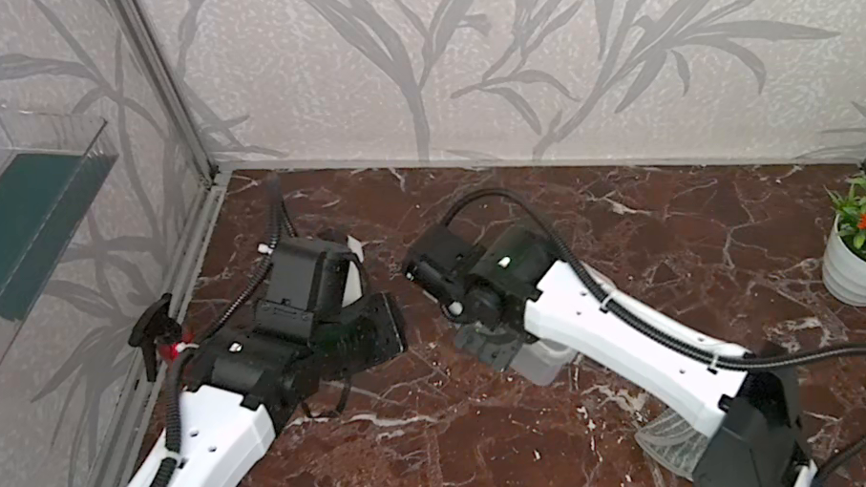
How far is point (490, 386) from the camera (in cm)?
96.7
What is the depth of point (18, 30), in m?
0.817
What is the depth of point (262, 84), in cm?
113.9
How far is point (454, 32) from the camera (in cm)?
107.3
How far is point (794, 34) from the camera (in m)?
1.079
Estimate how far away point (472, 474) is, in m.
0.888
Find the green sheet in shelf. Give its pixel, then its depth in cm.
(10, 256), 63.8 cm
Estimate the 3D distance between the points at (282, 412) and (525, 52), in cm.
72.5
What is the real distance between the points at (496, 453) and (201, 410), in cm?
47.9
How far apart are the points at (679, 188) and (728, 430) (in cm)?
74.3
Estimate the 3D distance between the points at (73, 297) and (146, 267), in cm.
17.0
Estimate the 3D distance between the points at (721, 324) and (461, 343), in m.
0.449
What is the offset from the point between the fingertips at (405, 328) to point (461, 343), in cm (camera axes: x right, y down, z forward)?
6.6, 1.2, -2.9
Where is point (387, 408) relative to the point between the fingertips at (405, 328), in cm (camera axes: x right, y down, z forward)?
-4.8, 13.0, 15.4
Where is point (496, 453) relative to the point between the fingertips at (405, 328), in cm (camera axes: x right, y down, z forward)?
10.0, 17.7, 11.3
